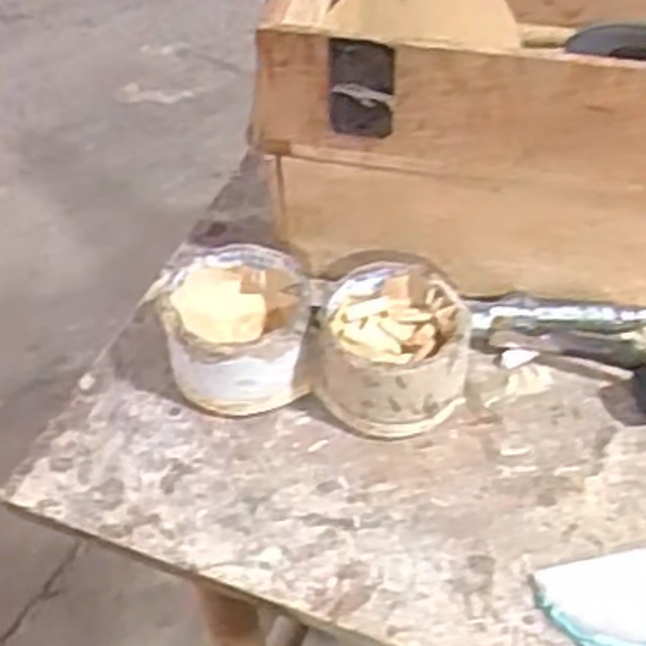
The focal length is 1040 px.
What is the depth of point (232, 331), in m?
0.571
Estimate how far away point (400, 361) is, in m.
0.561
